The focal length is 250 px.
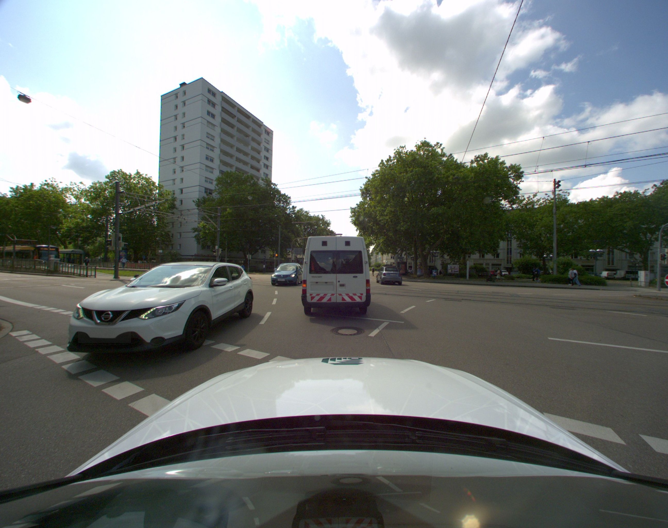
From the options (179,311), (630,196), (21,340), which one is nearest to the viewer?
(179,311)

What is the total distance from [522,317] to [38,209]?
8226 centimetres

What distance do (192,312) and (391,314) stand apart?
5.23m

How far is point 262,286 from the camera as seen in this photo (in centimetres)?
1582

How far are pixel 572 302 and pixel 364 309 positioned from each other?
9883 millimetres

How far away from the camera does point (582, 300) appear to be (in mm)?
11258

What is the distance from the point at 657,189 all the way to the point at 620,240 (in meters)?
10.5

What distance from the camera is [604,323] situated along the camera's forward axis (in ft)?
21.8

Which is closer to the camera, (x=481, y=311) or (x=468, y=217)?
(x=481, y=311)

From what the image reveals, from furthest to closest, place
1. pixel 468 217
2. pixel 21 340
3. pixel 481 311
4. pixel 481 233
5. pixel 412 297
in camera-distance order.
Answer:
pixel 468 217 → pixel 481 233 → pixel 412 297 → pixel 481 311 → pixel 21 340

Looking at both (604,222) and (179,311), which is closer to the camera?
(179,311)

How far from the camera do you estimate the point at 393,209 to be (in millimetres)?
30732

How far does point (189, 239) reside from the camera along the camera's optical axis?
6072 centimetres

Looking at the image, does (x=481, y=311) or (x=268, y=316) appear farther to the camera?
(x=481, y=311)

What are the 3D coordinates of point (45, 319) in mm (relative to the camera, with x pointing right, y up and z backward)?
(-8038, -1535, -6852)

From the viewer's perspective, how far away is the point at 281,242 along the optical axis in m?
50.9

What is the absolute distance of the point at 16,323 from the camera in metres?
6.45

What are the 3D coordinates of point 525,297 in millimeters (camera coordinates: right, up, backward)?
(8999, -1681, -12039)

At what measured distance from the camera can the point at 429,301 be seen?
10.3 m

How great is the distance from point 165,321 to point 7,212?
9184cm

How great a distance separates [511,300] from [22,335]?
50.0ft

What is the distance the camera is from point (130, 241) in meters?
53.4

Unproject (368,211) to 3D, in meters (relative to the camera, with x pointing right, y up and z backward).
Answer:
(4.08, 6.82, -34.01)
